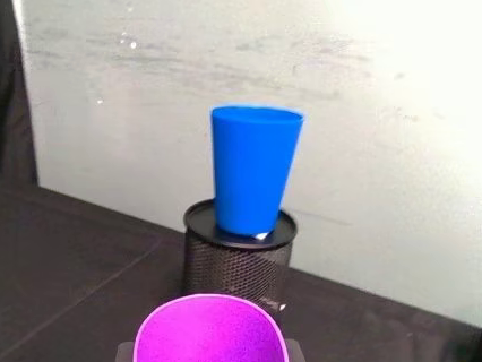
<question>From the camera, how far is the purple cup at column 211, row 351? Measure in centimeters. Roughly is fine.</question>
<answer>around 17 cm</answer>
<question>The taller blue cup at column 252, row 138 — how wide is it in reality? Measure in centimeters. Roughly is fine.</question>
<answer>around 5 cm</answer>
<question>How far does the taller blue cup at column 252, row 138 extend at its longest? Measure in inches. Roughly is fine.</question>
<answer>around 4 in</answer>
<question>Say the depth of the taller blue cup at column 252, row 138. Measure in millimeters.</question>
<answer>around 281 mm</answer>
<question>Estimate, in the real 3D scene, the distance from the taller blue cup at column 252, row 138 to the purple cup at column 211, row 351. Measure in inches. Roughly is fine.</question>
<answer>around 6 in</answer>
